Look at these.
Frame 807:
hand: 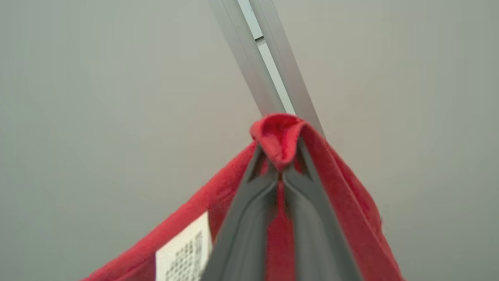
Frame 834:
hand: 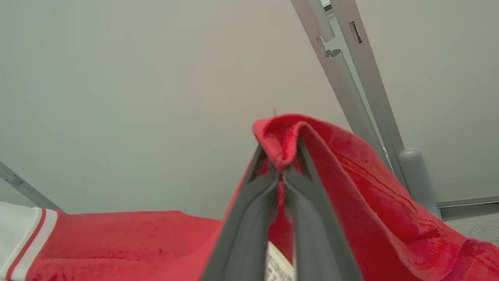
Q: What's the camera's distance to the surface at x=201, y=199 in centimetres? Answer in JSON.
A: {"result_cm": 72.0}
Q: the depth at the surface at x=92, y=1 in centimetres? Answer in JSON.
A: {"result_cm": 46.8}
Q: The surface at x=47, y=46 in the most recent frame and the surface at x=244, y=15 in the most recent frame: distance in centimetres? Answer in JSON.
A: {"result_cm": 40.2}
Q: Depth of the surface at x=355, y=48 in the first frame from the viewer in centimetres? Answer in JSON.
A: {"result_cm": 39.9}
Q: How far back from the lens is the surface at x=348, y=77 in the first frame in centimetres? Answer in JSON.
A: {"result_cm": 41.5}
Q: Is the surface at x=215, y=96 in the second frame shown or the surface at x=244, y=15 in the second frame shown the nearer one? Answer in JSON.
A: {"result": "surface at x=244, y=15 in the second frame shown"}
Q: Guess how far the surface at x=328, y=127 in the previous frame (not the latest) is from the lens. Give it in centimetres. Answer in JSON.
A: {"result_cm": 44.6}
